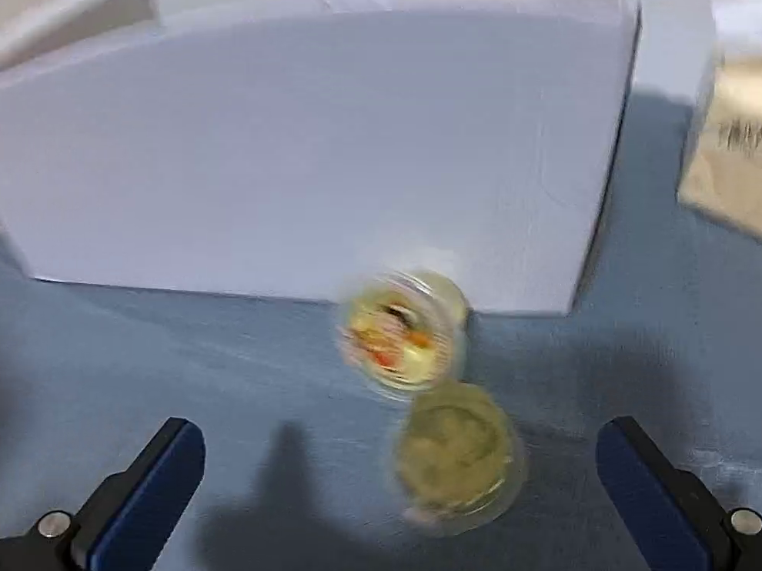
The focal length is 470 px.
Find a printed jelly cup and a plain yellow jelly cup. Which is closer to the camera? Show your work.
Printed jelly cup: pixel (401, 340), depth ≈ 14.9 cm
Plain yellow jelly cup: pixel (459, 463), depth ≈ 12.7 cm
Compare the depths: 12.7 < 14.9
Closer to the camera: plain yellow jelly cup
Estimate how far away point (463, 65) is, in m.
0.110
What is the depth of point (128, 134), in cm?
13.7
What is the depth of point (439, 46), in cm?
10.7
